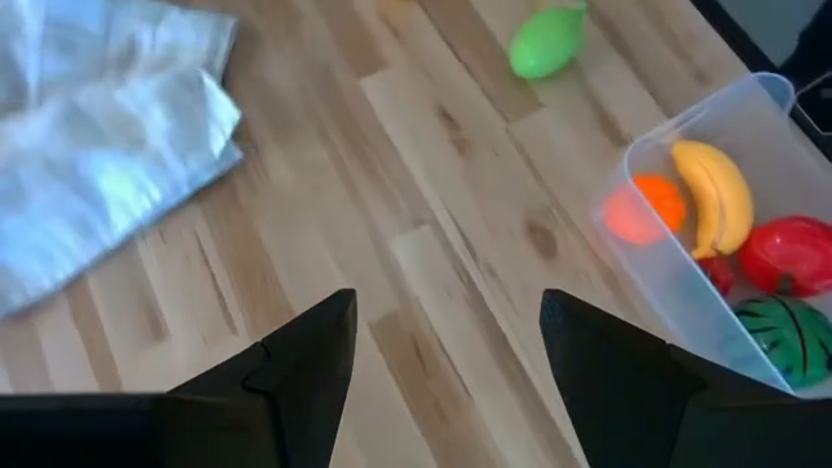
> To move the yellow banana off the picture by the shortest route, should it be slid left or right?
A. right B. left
A
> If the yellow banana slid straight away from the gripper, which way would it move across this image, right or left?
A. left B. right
B
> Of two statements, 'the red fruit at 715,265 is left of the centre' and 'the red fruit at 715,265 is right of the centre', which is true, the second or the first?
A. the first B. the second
B
